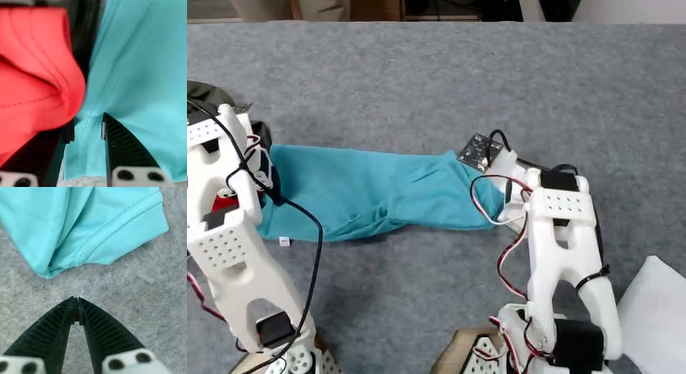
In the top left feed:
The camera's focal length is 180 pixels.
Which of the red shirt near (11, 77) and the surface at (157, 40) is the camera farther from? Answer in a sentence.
The surface at (157, 40) is further away.

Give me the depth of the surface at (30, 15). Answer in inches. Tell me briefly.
Estimated at 2.5 inches.

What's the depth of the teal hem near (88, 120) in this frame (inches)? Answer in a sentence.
I'd estimate 4.9 inches.

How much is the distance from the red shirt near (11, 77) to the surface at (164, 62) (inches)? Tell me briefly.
Around 3.4 inches.

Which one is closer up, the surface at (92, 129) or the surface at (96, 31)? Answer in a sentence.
It looks like the surface at (96, 31) is nearer.

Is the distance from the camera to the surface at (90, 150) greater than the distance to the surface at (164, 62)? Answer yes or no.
Yes

